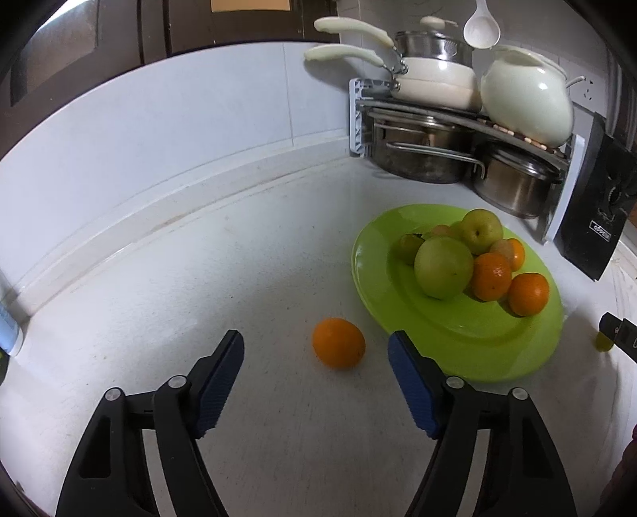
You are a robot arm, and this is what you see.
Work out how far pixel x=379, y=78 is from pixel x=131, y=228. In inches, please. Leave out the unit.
21.8
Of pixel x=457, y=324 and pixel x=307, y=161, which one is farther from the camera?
pixel x=307, y=161
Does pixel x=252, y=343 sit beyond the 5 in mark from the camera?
yes
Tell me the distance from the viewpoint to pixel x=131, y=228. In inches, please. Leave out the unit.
11.1
